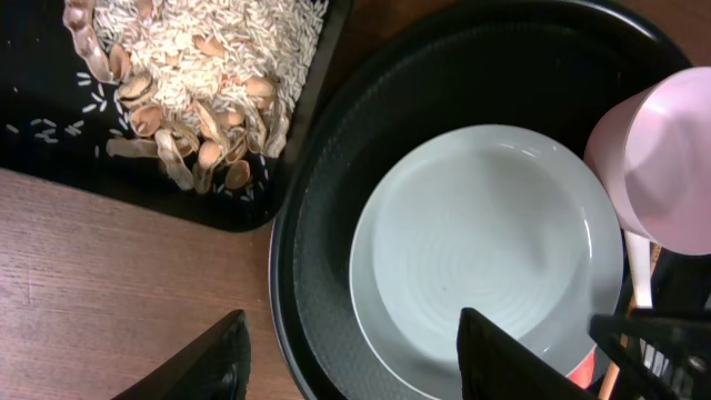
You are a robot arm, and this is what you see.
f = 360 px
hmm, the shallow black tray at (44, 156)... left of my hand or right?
Left
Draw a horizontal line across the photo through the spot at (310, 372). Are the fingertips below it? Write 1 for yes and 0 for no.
0
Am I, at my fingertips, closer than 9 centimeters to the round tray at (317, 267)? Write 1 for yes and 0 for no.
0
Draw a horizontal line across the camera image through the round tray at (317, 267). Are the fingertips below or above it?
Below
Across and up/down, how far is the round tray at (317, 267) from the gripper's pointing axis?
Left by 27 millimeters; down by 76 millimeters
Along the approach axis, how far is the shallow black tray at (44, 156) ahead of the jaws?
Approximately 114 millimeters
